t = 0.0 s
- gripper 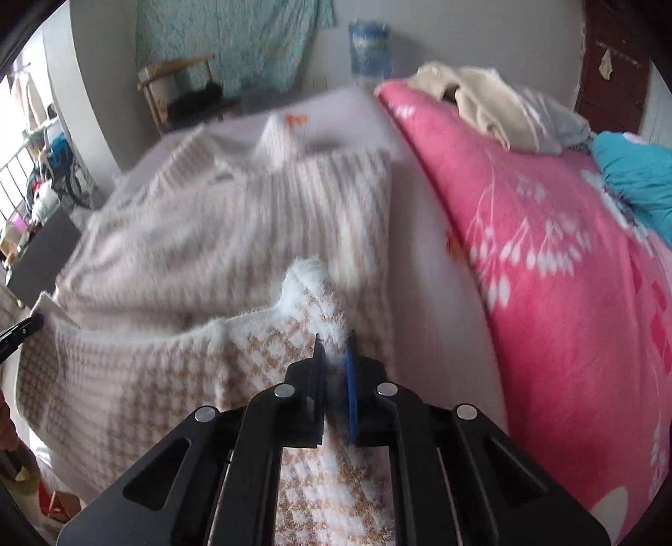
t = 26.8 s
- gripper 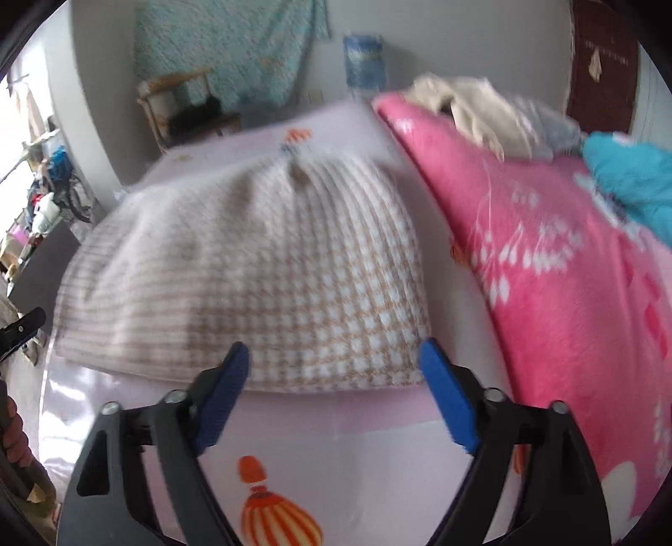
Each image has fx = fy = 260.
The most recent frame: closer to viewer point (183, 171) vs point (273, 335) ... point (273, 335)
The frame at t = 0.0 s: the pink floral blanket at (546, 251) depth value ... 171mm
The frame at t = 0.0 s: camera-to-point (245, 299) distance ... 173mm
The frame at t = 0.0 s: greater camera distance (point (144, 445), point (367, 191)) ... point (367, 191)
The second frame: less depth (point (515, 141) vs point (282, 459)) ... point (282, 459)
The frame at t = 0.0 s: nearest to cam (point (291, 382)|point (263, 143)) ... point (291, 382)
